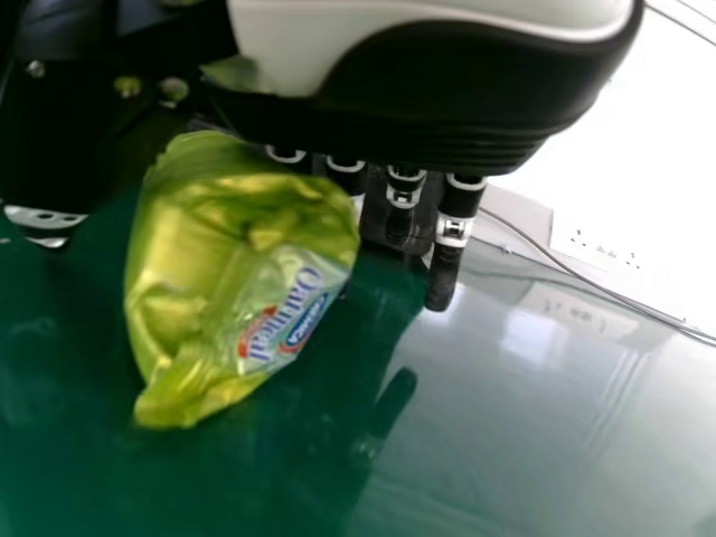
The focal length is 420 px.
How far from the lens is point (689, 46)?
55.5 cm

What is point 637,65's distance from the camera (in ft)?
1.868

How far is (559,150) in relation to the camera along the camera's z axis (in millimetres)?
592

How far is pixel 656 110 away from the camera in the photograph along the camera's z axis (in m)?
0.569

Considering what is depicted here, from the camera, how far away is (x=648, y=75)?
0.568 m

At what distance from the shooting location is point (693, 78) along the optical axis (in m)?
0.561

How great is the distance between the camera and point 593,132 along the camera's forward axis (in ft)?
1.916

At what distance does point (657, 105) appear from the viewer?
569mm

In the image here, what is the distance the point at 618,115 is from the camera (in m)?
0.577
